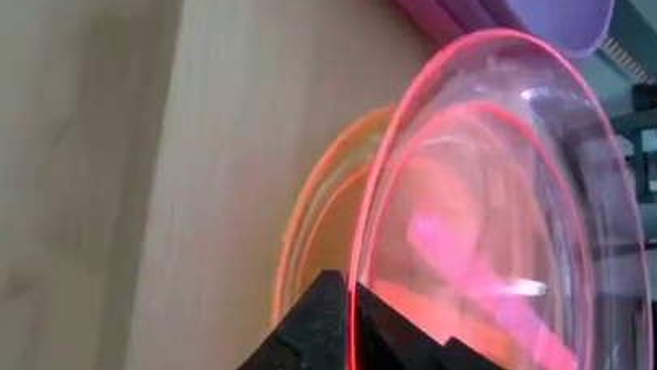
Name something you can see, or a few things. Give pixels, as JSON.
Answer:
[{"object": "orange plate", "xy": [310, 221]}]

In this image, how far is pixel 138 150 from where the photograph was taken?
0.281 meters

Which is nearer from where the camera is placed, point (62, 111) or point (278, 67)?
point (278, 67)

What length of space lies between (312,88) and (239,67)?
28 millimetres

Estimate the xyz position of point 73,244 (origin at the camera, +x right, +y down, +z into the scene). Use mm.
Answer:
(-126, 29, 251)

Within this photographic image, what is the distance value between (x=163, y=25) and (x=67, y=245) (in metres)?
0.137

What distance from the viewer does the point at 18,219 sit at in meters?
0.236

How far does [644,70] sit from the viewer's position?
129.21 inches

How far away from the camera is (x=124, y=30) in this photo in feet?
0.933

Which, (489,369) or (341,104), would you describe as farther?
(341,104)

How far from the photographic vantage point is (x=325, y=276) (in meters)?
0.102

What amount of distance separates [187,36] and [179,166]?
0.123 ft

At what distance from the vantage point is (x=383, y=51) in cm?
20.0

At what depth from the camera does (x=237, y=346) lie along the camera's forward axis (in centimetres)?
14.2

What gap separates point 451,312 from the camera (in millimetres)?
145

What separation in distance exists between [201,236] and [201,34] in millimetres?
58

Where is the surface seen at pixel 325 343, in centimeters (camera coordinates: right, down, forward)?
(-0.1, 2.2, 7.3)

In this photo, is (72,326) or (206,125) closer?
(206,125)
